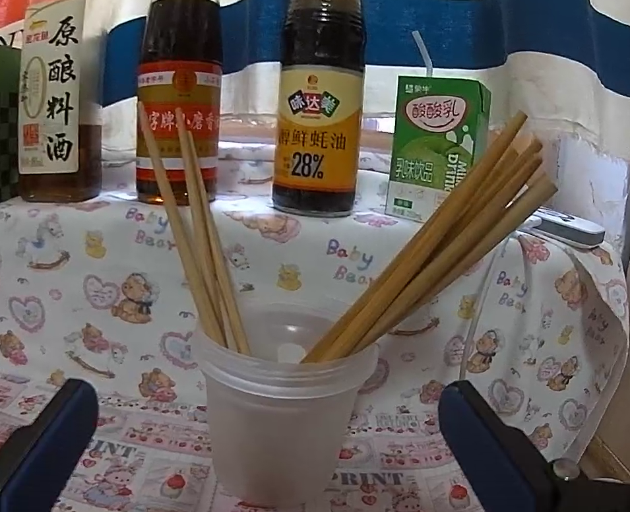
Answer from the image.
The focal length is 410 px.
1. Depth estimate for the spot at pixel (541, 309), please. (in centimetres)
around 28 cm
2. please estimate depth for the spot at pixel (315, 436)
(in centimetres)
around 18 cm
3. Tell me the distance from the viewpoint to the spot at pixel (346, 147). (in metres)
around 0.26 m
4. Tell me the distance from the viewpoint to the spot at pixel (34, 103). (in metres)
around 0.23 m
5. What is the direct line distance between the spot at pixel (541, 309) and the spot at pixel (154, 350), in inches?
around 12 in
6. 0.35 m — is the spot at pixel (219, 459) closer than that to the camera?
yes
